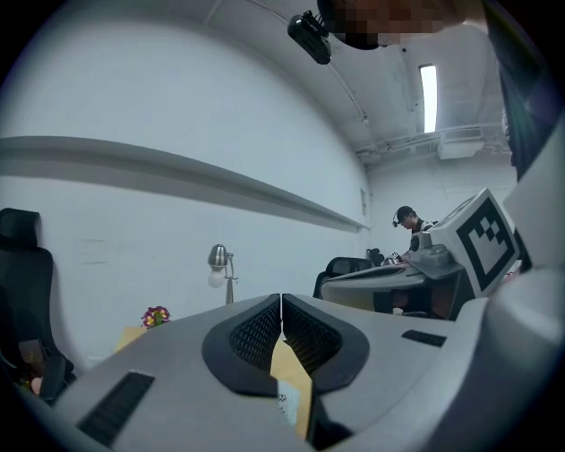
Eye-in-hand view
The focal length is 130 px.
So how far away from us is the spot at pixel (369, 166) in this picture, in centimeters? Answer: 318.0 centimeters.
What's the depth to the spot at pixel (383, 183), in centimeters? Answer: 295.1 centimeters.
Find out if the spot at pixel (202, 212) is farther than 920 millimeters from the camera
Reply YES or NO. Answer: NO.
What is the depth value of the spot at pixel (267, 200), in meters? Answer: 1.029 meters.
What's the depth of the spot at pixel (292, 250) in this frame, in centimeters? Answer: 119.3 centimeters.
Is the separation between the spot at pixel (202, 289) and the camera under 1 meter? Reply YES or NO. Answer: YES.
